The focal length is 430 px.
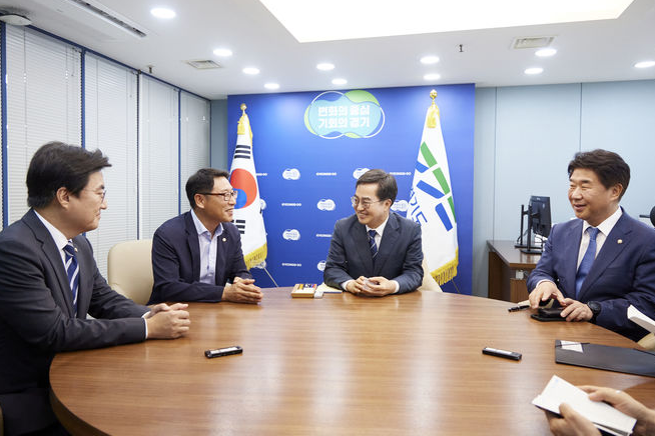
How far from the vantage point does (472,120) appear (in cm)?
533

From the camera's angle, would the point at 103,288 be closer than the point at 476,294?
Yes

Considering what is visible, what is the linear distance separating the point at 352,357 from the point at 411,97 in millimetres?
4658

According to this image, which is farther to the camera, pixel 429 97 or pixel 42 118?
pixel 429 97

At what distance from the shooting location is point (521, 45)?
12.9 feet

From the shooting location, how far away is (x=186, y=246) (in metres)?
2.47

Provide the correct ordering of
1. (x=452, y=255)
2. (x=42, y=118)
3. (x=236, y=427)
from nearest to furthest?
1. (x=236, y=427)
2. (x=42, y=118)
3. (x=452, y=255)

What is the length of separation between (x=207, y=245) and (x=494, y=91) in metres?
4.51

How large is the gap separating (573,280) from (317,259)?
3868 millimetres

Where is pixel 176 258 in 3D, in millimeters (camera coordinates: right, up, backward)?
(-856, -231, -2432)

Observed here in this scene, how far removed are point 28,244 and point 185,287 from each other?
0.91 meters

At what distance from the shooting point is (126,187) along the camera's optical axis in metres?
4.75

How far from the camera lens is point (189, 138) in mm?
5993

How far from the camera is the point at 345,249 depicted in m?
2.82

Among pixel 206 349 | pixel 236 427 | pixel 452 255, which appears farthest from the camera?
pixel 452 255

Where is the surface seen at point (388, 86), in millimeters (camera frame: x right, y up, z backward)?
(776, 1686, -5508)

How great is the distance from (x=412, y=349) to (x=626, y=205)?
5.16 meters

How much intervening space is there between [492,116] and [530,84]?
576 mm

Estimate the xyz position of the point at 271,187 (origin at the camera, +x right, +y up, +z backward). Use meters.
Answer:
(-0.77, 0.42, -5.91)

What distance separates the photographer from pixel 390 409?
3.37 feet

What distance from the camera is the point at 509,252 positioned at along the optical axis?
4503 millimetres

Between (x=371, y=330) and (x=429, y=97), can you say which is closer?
(x=371, y=330)

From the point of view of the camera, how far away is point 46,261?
4.74 ft
